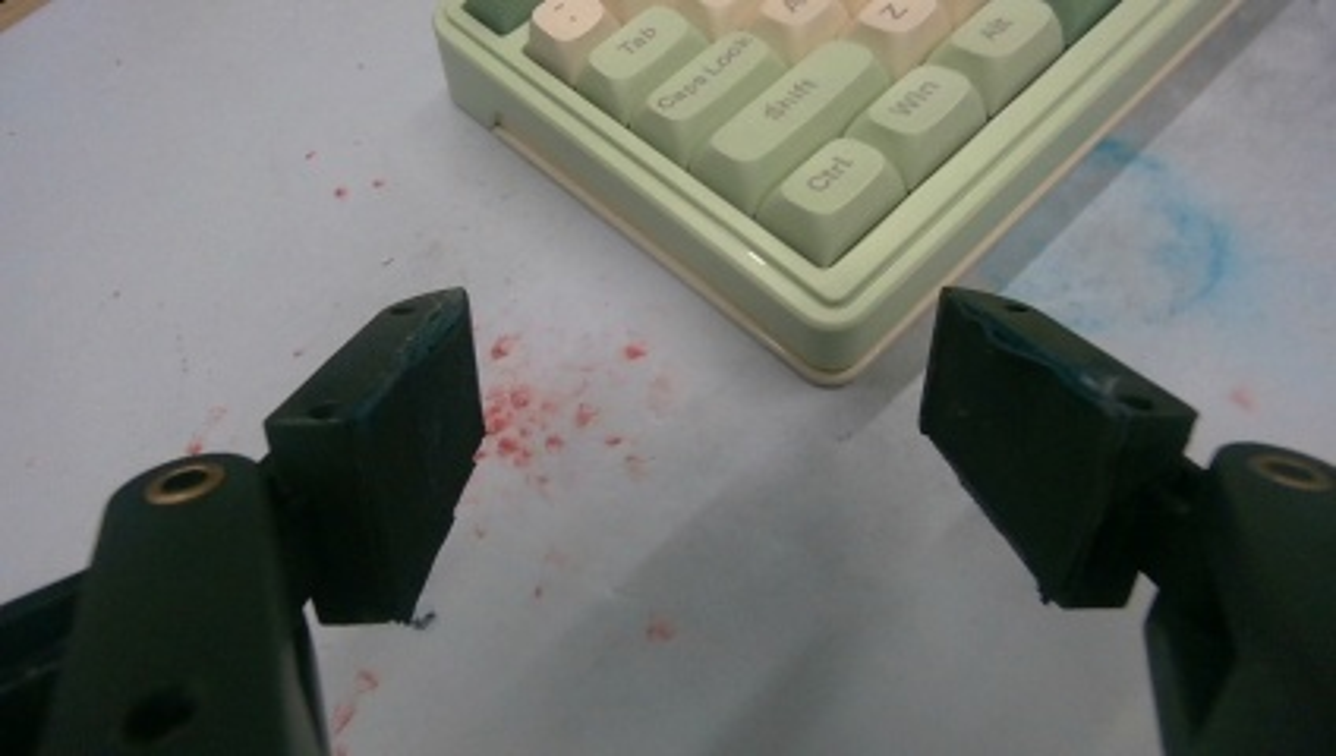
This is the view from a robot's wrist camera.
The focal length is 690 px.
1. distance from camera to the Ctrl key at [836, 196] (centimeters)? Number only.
12.0
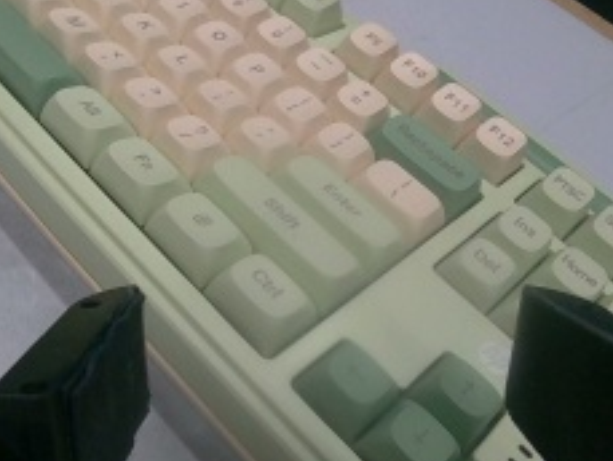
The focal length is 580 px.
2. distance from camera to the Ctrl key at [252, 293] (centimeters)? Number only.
13.4
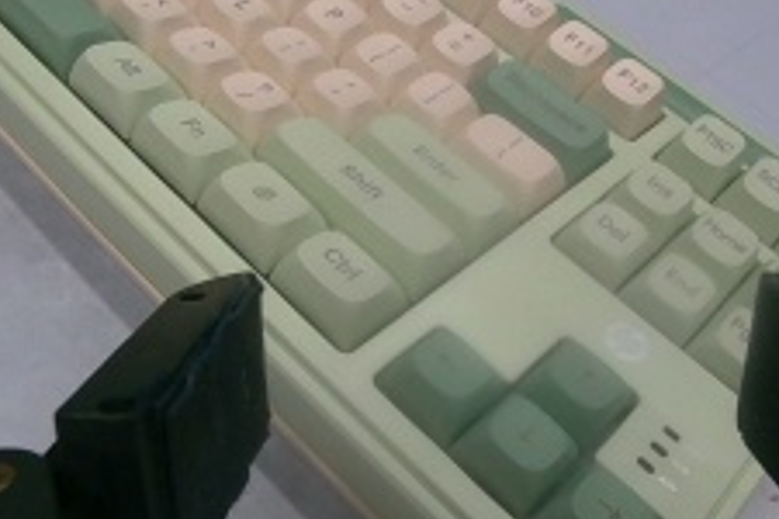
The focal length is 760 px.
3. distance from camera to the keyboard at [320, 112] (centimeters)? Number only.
17.8
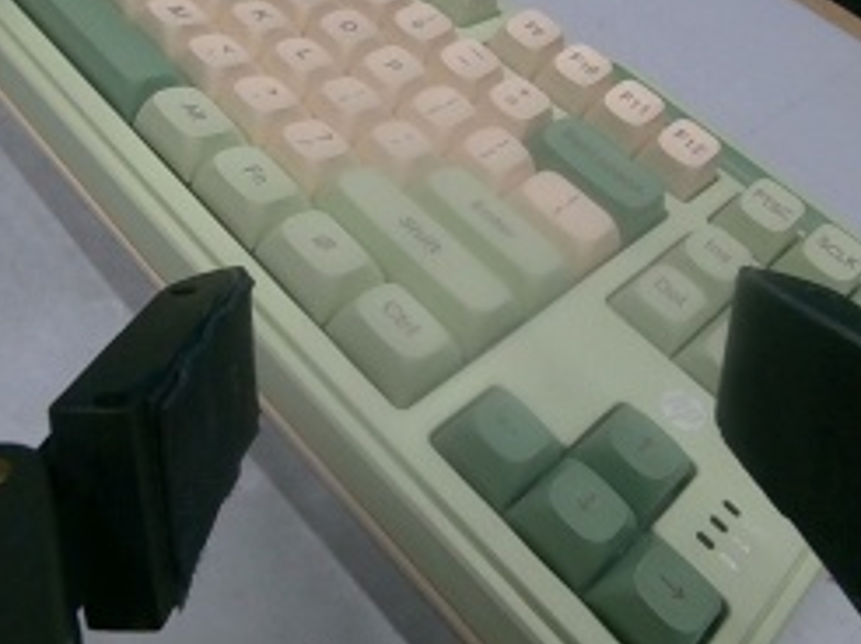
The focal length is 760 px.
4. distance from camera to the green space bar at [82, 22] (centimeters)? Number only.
18.3
